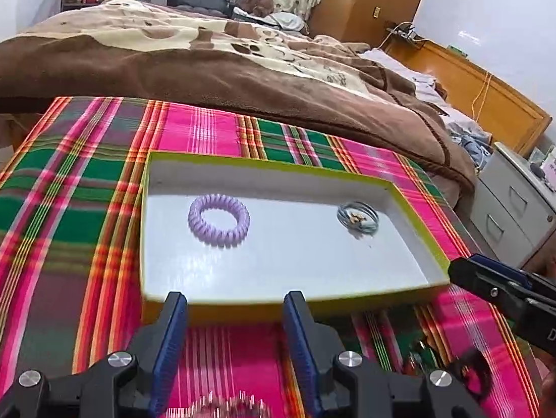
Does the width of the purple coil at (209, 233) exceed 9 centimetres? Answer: No.
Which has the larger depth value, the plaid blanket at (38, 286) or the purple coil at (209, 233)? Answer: I'd go with the purple coil.
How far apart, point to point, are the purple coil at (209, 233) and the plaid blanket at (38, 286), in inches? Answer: 5.3 inches or so.
